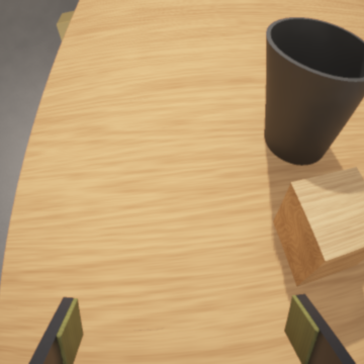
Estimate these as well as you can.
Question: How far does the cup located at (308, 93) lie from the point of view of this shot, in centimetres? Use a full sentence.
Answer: Looking through the camera, the cup located at (308, 93) is about 16.6 cm away.

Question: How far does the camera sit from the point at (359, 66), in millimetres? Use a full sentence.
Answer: Seen from the camera, the point at (359, 66) lies at a depth of 185 mm.

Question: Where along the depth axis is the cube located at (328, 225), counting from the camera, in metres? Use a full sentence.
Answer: The estimated depth of the cube located at (328, 225) from the camera is 0.150 m.

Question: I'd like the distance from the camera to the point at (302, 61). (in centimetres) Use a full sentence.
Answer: In this image, the depth of the point at (302, 61) is roughly 21.9 cm.

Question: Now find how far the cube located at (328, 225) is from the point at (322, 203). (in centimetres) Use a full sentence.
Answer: The Euclidean distance from the point at (322, 203) to the cube located at (328, 225) measures 1.3 cm.

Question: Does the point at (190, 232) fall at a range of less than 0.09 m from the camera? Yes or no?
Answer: no

